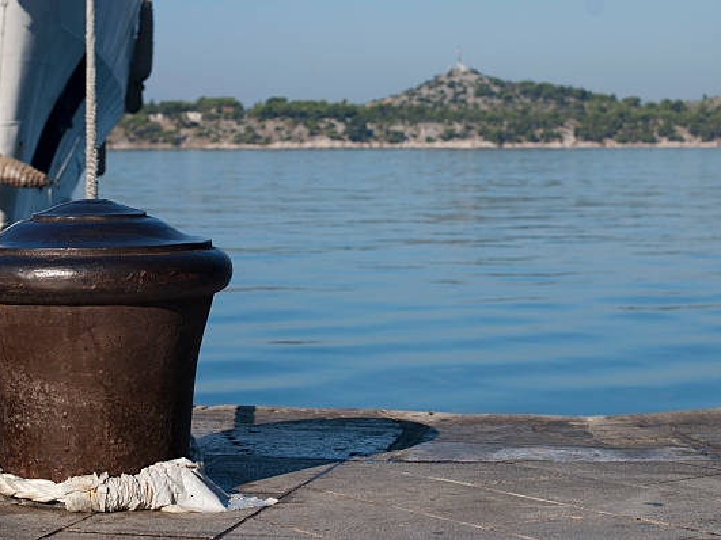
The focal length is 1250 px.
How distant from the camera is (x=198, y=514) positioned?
14.6 ft

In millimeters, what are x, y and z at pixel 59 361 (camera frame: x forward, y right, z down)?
(4472, -1084, 330)

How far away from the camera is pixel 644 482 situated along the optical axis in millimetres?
5025

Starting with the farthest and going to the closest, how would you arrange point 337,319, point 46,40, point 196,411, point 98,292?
point 337,319 → point 46,40 → point 196,411 → point 98,292

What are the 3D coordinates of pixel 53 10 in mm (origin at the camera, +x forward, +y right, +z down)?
(12481, -3080, -2610)

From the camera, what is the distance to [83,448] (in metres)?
4.54

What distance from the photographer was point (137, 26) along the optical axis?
59.1ft

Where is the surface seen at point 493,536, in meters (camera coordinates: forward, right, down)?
(4.11, 0.44, 0.88)

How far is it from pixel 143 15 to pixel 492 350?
23.2ft

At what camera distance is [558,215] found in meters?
40.1

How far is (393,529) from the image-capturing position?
422cm

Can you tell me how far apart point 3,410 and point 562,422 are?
10.6 feet

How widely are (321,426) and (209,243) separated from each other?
2105mm

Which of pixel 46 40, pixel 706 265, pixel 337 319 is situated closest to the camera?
pixel 46 40

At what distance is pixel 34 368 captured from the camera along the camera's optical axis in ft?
14.8

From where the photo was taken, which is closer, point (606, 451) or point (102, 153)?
point (606, 451)

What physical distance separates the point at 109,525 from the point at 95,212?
1221 millimetres

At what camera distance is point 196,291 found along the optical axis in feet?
14.9

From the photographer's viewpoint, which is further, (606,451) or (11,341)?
(606,451)

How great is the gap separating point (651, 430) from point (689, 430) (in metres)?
0.19

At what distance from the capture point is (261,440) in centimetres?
615

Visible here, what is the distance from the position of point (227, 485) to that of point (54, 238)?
1.24m

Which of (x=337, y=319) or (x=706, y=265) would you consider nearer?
(x=337, y=319)
